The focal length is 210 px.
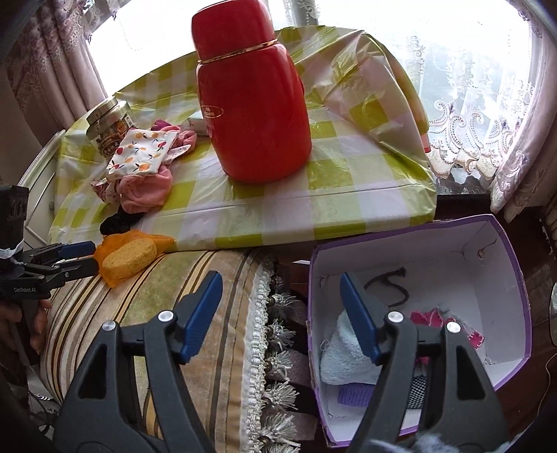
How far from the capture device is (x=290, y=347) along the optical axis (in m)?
0.198

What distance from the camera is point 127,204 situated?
266 millimetres

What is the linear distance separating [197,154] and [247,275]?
10.05 inches

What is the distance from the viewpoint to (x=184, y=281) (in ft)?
0.594

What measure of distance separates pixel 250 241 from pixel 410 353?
0.200m

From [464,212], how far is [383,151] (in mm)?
969

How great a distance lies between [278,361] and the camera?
0.157 m

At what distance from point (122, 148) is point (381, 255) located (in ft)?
1.550

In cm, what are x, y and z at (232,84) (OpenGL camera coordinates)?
(-4.9, 12.9, -17.8)

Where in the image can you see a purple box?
(501, 369)

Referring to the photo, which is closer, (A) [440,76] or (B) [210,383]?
(B) [210,383]

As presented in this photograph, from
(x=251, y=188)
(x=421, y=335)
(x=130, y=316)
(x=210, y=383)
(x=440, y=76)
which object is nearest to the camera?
(x=421, y=335)

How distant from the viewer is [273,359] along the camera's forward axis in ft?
0.512

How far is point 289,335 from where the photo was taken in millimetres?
197

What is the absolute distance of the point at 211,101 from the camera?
194mm

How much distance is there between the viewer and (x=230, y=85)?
0.179 m

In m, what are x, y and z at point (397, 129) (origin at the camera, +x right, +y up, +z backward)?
(0.165, 0.125, -0.258)

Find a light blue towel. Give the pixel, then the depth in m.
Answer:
(345, 355), 0.198 m

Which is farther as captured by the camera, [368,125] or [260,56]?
[368,125]
